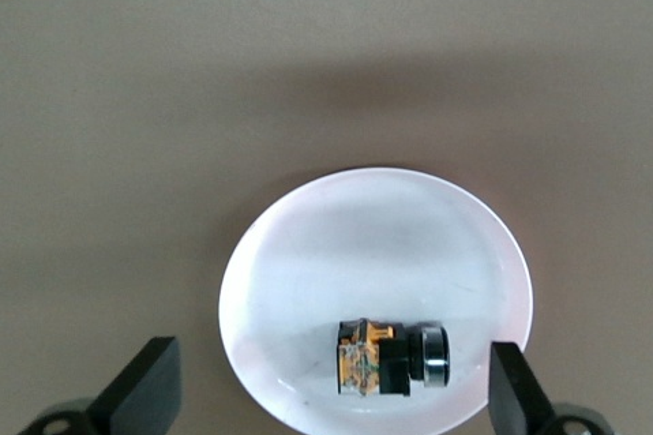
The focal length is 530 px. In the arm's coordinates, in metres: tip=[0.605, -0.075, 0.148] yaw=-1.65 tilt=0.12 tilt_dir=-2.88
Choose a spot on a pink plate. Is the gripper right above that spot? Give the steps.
Pink plate: at (371, 243)
Spot straight below the gripper: (343, 208)
Gap right in the picture ≈ 0.016 m
Gap up in the picture ≈ -0.024 m
Picture right, in the arm's axes = (cos(yaw), sin(yaw)) = (cos(-1.65), sin(-1.65)) = (-0.079, -0.997)
Picture up, in the arm's axes = (-sin(yaw), cos(yaw)) = (0.997, -0.079)
Move = gap right · picture right + gap up · picture up = 0.016 · (-0.079, -0.997) + (-0.024) · (0.997, -0.079) = (-0.025, -0.014) m
Target = tip + move = (0.605, -0.075) + (-0.025, -0.014) = (0.580, -0.089) m
Distance to move = √((-0.025)² + (-0.014)²) = 0.029 m
Lined up (within 0.02 m)? 0.029 ≥ 0.02, so no
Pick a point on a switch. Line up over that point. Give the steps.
Switch: at (387, 356)
Spot straight below the gripper: (343, 208)
Gap right in the picture ≈ 0.024 m
Gap up in the picture ≈ -0.083 m
Picture right, in the arm's axes = (cos(yaw), sin(yaw)) = (cos(-1.65), sin(-1.65)) = (-0.079, -0.997)
Picture up, in the arm's axes = (-sin(yaw), cos(yaw)) = (0.997, -0.079)
Move = gap right · picture right + gap up · picture up = 0.024 · (-0.079, -0.997) + (-0.083) · (0.997, -0.079) = (-0.085, -0.017) m
Target = tip + move = (0.605, -0.075) + (-0.085, -0.017) = (0.520, -0.092) m
Distance to move = √((-0.085)² + (-0.017)²) = 0.087 m
Already lined up (within 0.02 m)? 0.087 ≥ 0.02, so no
